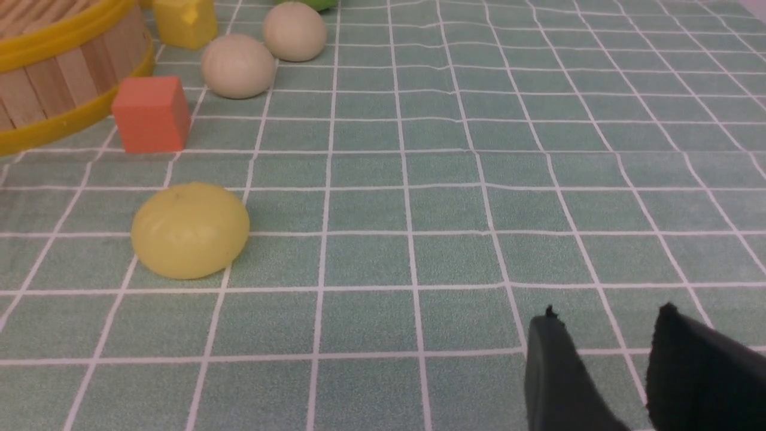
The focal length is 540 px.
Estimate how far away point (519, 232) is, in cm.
30.1
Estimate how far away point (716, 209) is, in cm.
31.9
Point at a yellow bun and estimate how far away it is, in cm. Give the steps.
Position in the image: (190, 232)
Edge pixels: (173, 186), (208, 275)
Size in pixels = √((208 - 173)² + (275 - 186)²) = 96 px
True size ≈ 4.6 cm
Distance from the camera = focal length × true size / size in pixels = 540 × 4.6 / 96 = 25.9 cm
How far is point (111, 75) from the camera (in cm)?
37.1
